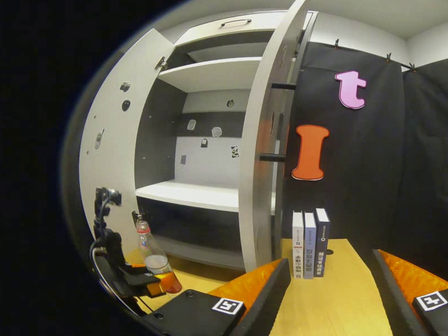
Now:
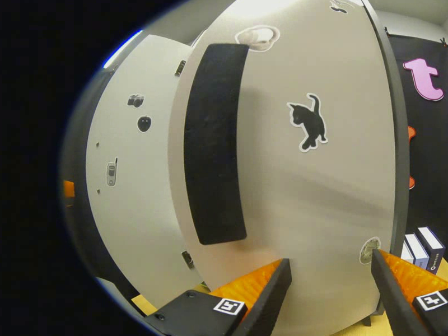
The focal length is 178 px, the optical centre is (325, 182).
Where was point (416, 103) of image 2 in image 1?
[335, 109]
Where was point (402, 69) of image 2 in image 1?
[333, 80]
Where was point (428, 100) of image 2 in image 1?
[348, 108]
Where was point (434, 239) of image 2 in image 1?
[325, 216]
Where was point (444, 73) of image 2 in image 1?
[373, 85]
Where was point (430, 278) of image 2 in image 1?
on the gripper
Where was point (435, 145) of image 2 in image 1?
[345, 145]
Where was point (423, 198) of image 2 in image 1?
[327, 187]
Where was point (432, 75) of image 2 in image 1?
[359, 87]
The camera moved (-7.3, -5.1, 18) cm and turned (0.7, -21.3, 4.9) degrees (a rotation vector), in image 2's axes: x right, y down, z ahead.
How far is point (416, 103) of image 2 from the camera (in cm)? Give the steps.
In image 1: (335, 109)
Lens distortion: too large to triangulate
Estimated depth: about 70.8 cm
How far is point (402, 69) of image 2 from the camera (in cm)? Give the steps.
In image 1: (333, 80)
Lens distortion: too large to triangulate
Estimated depth: about 69.3 cm
